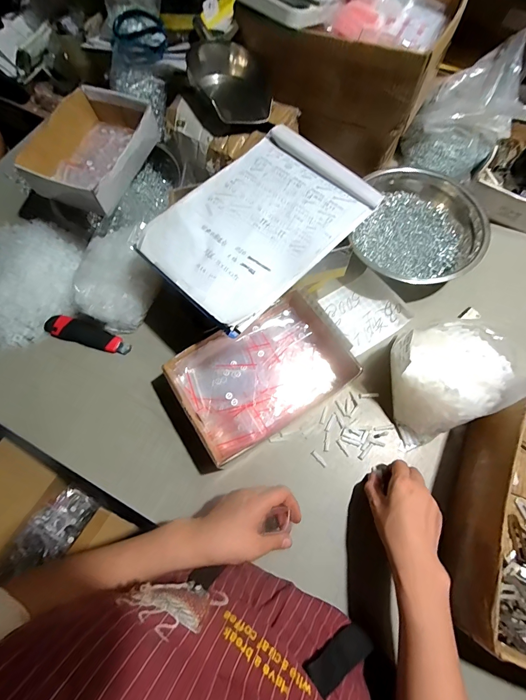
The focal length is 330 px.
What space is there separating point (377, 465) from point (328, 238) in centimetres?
34.3

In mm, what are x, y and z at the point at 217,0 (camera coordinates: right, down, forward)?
(-92, -708, 665)

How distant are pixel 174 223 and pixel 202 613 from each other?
0.46m

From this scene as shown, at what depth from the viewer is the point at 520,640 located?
1.288ft

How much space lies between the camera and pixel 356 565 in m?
0.45

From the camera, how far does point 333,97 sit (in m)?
0.58

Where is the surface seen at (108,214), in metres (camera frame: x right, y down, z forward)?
(-0.275, -0.241, 0.583)

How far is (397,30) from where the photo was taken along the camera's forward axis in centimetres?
54.9

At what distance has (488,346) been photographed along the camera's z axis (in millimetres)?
480

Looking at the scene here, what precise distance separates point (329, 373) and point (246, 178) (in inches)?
13.03

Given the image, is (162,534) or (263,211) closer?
(162,534)

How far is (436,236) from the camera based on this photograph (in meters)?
0.63

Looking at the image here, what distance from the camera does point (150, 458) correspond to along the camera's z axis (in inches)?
20.37

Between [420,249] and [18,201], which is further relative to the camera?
[18,201]

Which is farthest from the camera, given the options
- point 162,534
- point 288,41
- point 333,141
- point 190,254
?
point 333,141

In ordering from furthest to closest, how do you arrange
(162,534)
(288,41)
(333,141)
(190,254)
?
1. (333,141)
2. (288,41)
3. (190,254)
4. (162,534)

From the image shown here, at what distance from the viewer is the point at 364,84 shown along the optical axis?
54.1 centimetres

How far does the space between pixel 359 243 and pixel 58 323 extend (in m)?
0.56

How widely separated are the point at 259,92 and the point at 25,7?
2.718ft

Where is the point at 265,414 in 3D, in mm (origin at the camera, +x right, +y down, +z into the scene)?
(3, 96, 489)

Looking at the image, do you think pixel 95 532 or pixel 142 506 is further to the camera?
pixel 95 532

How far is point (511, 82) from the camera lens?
581 millimetres

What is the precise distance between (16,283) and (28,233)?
127 millimetres
